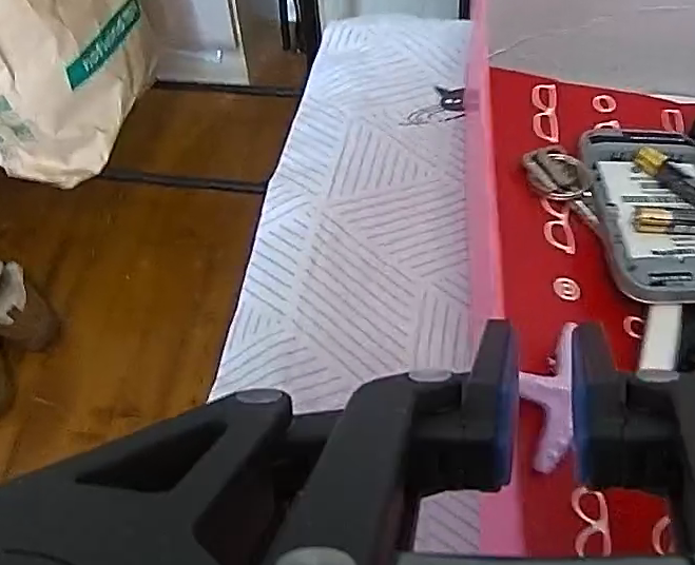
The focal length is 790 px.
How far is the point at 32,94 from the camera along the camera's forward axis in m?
0.973

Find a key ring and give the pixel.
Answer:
[549, 171]

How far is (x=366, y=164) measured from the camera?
1.225 ft

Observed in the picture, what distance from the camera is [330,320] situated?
32.2 centimetres

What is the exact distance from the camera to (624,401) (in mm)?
100

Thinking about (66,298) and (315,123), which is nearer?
(315,123)

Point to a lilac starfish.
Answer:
(557, 420)

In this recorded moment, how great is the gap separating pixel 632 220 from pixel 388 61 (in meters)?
0.177

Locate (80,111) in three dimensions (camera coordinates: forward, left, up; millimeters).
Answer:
(1042, 381, 221)

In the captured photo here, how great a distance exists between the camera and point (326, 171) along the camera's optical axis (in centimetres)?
37.1

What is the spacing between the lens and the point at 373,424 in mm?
92

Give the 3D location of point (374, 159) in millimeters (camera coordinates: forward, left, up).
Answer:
(376, -13, 59)

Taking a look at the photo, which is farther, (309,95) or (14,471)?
(14,471)

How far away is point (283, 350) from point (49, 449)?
0.867 meters

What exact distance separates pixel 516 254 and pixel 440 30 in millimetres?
186

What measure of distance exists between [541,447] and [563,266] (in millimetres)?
82

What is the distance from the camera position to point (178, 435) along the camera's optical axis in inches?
3.69

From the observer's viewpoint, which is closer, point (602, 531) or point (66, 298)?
point (602, 531)

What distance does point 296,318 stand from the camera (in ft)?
1.061
